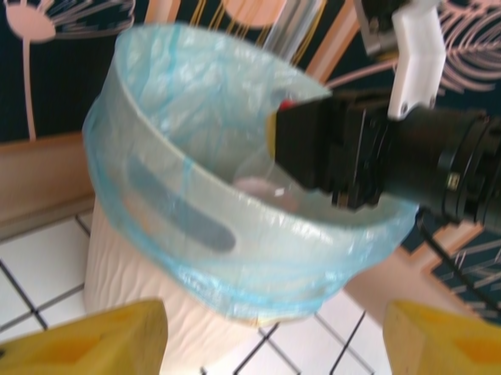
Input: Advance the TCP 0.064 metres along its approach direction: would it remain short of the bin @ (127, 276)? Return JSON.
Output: {"answer": true}
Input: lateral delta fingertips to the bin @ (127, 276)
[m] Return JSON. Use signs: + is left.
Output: {"left_m": 0.114}
